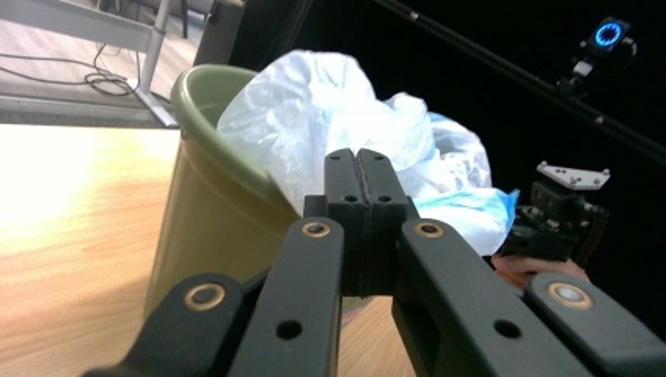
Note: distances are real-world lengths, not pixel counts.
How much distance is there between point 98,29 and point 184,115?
75.00 inches

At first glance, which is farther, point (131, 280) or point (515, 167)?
point (515, 167)

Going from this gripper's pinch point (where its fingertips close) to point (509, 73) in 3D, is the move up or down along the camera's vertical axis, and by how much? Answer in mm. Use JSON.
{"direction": "up", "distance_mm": 374}

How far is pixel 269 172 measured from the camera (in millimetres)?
162

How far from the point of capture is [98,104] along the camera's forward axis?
5.467 feet

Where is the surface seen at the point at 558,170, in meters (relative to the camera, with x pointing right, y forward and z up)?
(0.239, 0.358, 0.019)

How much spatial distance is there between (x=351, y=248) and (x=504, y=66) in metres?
1.244

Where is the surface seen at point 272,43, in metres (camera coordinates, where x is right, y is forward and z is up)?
(-0.301, 1.695, 0.725)

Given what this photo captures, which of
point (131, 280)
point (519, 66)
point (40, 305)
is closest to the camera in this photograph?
point (40, 305)

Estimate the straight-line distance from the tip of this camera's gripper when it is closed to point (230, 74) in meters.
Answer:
0.205

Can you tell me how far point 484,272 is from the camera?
6.4cm

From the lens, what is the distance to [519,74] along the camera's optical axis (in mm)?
1097

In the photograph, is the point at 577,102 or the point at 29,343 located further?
the point at 577,102

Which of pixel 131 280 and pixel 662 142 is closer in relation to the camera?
pixel 131 280

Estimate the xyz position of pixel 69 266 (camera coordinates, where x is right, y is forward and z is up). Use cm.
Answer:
(-22.2, 28.5, -6.6)

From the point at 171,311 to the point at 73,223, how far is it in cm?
34.3

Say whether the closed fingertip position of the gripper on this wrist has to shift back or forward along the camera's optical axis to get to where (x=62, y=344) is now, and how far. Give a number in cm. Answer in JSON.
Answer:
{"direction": "forward", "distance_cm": 13.0}

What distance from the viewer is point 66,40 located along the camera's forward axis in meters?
2.056

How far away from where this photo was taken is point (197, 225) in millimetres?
198

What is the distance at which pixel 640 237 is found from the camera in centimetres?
100.1

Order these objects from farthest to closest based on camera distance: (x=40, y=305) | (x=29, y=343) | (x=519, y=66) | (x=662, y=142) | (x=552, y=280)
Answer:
1. (x=519, y=66)
2. (x=662, y=142)
3. (x=40, y=305)
4. (x=29, y=343)
5. (x=552, y=280)

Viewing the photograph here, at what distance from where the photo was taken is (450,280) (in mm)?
62

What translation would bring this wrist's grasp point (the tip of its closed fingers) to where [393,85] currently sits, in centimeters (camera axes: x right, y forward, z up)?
(24.4, 129.0, 41.8)

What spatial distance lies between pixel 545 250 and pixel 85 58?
97.41 inches

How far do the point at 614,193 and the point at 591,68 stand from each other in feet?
1.255

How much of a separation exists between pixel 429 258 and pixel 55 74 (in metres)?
2.229

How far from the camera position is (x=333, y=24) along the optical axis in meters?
1.515
